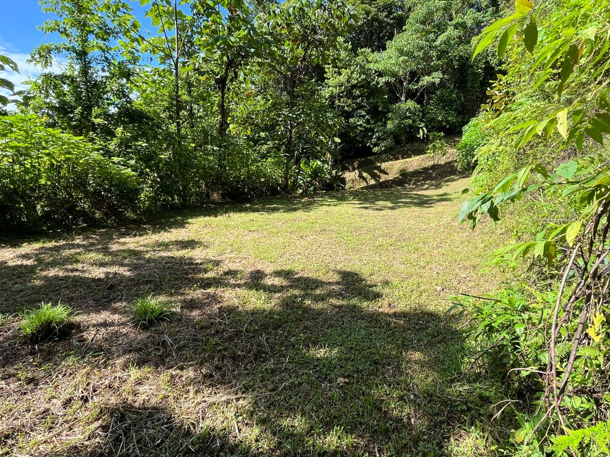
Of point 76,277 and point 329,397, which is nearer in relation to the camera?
point 329,397

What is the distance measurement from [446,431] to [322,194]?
7462 mm

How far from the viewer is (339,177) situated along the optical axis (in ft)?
31.9

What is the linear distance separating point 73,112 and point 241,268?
16.4ft

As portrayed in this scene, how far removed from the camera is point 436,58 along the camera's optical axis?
38.0 ft

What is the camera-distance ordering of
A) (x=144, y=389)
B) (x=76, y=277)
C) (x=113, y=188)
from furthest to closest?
(x=113, y=188) → (x=76, y=277) → (x=144, y=389)

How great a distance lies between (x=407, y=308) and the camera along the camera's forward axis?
2.33 m

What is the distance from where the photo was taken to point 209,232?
14.8 feet

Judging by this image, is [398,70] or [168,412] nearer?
[168,412]

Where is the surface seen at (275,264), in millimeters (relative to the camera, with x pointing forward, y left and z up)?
(3284, 312, -385)

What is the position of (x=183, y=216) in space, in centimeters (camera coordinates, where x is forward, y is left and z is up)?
(560, 228, 27)

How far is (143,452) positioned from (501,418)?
5.44 feet

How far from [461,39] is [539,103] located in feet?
44.6

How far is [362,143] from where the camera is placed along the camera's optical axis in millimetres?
13715

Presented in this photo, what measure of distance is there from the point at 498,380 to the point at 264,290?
1850 mm

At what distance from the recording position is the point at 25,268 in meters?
3.07

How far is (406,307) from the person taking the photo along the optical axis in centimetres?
236

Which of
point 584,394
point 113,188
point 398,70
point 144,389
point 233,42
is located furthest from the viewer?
point 398,70

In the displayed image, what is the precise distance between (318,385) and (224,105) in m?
7.85

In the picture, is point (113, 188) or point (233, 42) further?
point (233, 42)

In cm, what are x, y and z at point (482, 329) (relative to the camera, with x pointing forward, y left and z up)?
(162, -105, -59)

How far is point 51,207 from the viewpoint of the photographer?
4.42 metres

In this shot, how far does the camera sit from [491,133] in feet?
10.0
